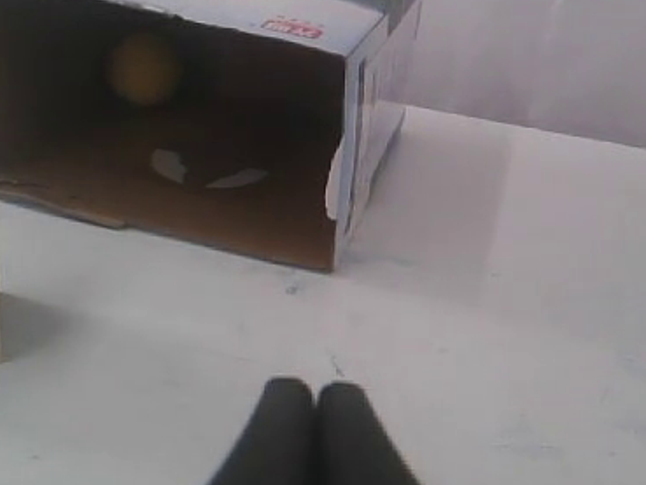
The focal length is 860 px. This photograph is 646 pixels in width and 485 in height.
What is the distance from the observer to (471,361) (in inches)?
17.32

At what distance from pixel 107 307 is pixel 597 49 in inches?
19.04

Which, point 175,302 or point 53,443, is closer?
point 53,443

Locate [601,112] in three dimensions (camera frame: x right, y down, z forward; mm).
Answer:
(242, -113, 754)

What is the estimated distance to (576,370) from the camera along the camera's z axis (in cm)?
44.1

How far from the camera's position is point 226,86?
0.684m

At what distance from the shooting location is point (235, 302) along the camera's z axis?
46.2 cm

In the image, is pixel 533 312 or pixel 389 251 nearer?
pixel 533 312

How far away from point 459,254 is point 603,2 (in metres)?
0.306

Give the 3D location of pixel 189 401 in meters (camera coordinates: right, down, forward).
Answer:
(-0.060, 0.072, 0.393)

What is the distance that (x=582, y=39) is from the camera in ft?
2.384

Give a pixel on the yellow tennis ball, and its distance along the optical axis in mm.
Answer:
(144, 67), 639 mm

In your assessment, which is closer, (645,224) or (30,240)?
(30,240)

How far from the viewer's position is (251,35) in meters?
0.435

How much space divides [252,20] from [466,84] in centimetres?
36.9

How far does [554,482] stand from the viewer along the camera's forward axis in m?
0.373

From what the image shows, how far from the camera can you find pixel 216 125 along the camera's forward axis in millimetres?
649

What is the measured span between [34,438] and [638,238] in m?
0.395
